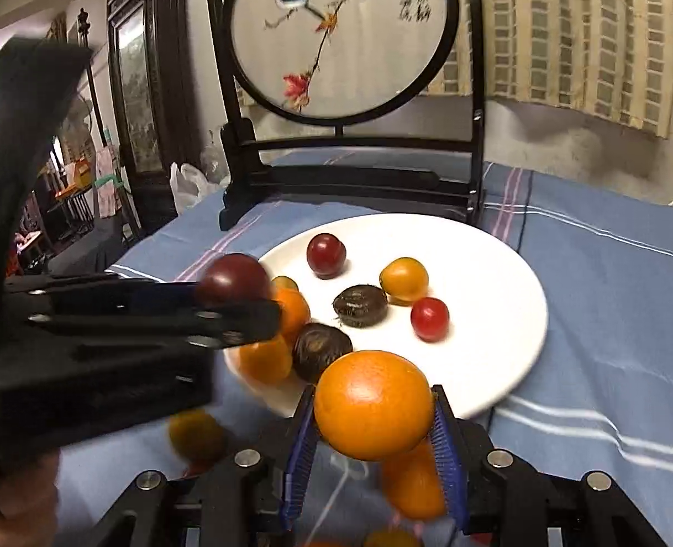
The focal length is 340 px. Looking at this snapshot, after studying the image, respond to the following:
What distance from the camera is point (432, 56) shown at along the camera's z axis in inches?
12.04

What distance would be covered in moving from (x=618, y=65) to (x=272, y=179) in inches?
32.83

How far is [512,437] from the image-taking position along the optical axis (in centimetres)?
17.3

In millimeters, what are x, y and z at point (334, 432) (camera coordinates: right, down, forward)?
(-2, 48, 95)

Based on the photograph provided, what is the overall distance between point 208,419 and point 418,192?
1.101ft

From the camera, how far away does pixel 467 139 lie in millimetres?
348

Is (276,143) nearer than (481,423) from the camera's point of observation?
No

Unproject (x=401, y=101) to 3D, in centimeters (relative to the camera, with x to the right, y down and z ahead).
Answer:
(6.9, -19.8, 34.9)

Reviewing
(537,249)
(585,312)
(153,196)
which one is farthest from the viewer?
(153,196)

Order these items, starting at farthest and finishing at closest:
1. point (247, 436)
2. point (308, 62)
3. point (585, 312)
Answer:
point (308, 62)
point (585, 312)
point (247, 436)

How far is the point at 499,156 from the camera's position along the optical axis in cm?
93.3

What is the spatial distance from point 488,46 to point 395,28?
0.675m

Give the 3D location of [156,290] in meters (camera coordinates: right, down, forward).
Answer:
(-0.089, 0.006, 0.151)

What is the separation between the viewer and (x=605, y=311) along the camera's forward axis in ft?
0.792

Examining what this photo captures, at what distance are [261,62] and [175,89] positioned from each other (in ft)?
4.022

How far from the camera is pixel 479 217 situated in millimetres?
397

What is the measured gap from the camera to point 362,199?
0.468m

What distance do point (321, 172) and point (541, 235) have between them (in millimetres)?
297

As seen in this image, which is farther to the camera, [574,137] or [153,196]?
[153,196]

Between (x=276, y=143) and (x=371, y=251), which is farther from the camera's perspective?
(x=276, y=143)

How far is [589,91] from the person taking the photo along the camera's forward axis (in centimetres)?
56.8

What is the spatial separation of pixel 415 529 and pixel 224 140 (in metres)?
0.506

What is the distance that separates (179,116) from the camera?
1333 mm
